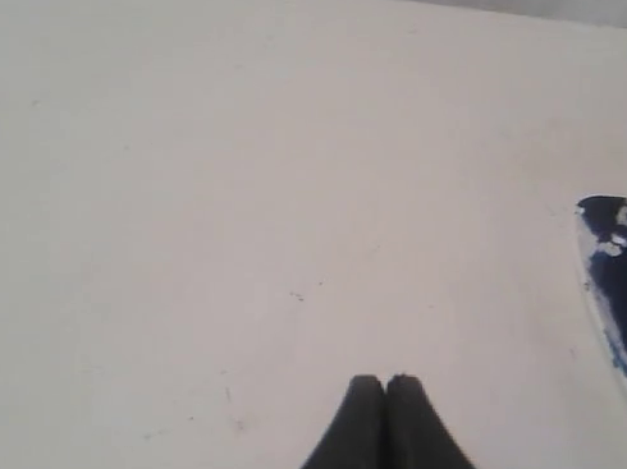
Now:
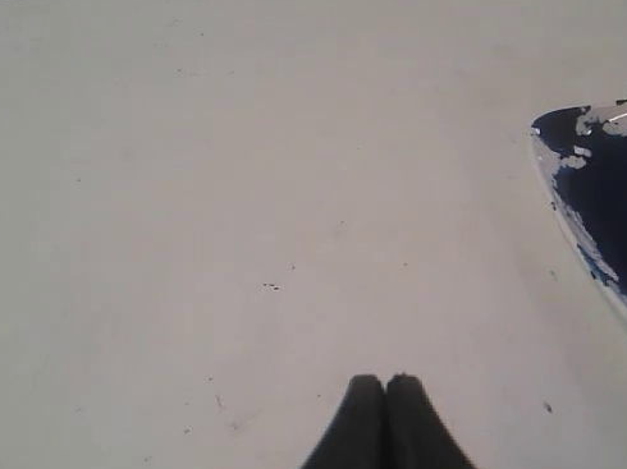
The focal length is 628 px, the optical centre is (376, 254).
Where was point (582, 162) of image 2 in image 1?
[618, 251]
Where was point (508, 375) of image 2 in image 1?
[516, 442]
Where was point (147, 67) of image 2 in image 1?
[211, 55]
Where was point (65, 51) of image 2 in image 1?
[134, 20]
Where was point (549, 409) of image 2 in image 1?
out of view
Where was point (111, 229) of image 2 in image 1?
[148, 203]
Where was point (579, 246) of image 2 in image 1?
[605, 331]
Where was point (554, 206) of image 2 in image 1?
[587, 287]
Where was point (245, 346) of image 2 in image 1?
[260, 351]
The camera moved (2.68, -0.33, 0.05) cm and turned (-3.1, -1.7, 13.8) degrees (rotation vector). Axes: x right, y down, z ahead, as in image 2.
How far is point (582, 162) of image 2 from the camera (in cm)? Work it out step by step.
Same point in image 1: (618, 251)
Lens distortion: small
With the camera's turn undone = (618, 251) rotated by (3.1, 1.7, -13.8) degrees = (629, 156)
Shift in x = 629 − 582 = 47 px
Pixels from centre = 629 − 376 = 253 px
Depth = (focal length × move right − pixels from centre × move ahead) / shift = (628 × 2.68 − 253 × 0.05) / 47 = (1683.04 − 12.65) / 47 = 1670.39 / 47 = 35.5 cm
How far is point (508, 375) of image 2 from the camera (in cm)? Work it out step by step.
Same point in image 1: (516, 442)
Lens distortion: small
With the camera's turn undone = (516, 442) rotated by (3.1, 1.7, -13.8) degrees = (570, 367)
Shift in x = 570 − 508 = 62 px
Pixels from centre = 570 − 376 = 194 px
Depth = (focal length × move right − pixels from centre × move ahead) / shift = (628 × 2.68 − 194 × 0.05) / 62 = (1683.04 − 9.7) / 62 = 1673.34 / 62 = 27.0 cm
